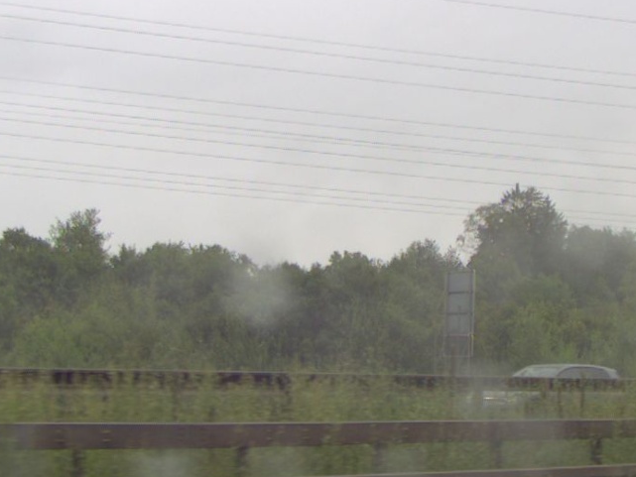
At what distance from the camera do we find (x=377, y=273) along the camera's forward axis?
204 ft

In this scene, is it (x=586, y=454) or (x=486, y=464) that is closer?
(x=486, y=464)

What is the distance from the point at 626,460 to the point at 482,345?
5399 cm

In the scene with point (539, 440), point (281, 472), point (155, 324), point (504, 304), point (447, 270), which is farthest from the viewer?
point (504, 304)

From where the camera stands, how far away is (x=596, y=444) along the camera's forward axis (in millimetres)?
9555

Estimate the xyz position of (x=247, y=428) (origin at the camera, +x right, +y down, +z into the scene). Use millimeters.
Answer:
(-543, 1400, 7374)

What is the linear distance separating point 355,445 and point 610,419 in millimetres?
2947

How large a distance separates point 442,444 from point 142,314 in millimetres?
25749

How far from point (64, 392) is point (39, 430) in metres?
2.13

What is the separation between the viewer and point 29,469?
6524mm

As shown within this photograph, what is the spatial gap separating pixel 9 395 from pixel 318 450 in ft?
8.30

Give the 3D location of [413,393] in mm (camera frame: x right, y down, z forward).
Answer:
(931, 1457, 9538)

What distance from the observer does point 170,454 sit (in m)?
7.76

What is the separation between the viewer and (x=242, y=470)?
7173 millimetres

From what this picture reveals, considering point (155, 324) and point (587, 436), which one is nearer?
point (587, 436)

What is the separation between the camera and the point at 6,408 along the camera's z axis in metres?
6.48

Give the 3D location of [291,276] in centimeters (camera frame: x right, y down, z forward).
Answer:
(-167, 227, 6082)

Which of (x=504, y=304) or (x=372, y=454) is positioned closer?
(x=372, y=454)

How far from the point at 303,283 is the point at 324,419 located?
53.0m

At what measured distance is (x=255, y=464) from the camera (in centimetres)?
739

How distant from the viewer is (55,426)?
261 inches

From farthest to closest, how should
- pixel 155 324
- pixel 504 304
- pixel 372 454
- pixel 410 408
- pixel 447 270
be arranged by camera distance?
pixel 504 304 > pixel 447 270 > pixel 155 324 > pixel 410 408 > pixel 372 454

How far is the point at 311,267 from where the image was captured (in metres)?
62.1
